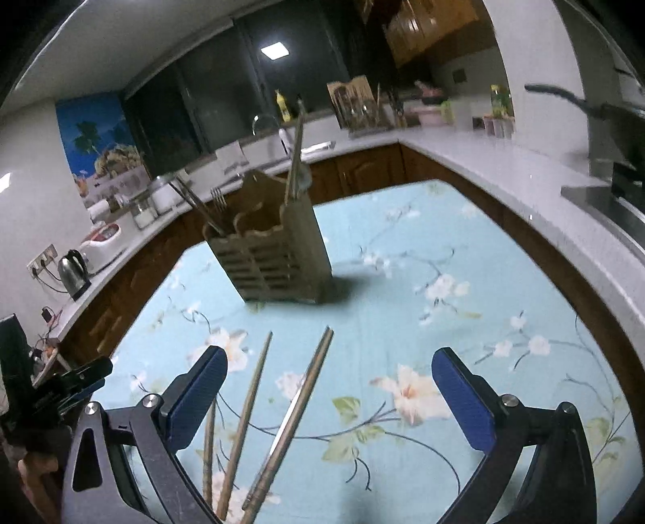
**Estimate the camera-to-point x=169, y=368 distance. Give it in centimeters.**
Looks like 30.4 cm.

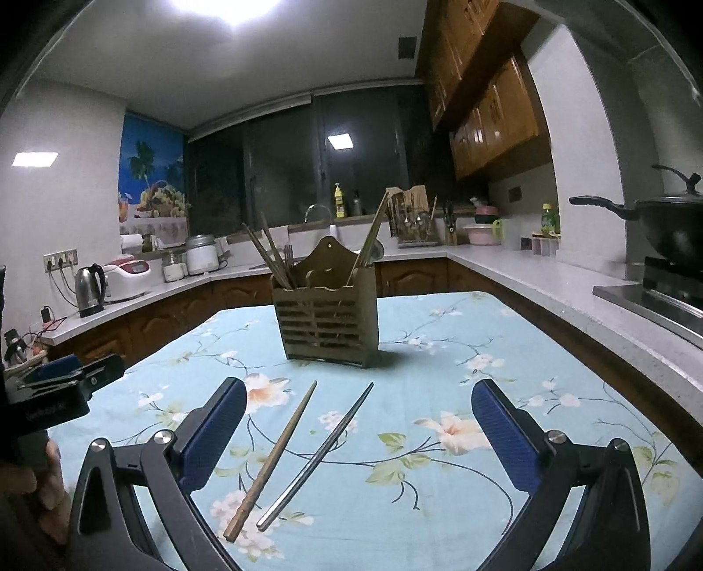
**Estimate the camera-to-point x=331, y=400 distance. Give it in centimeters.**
Looks like 29.9 cm.

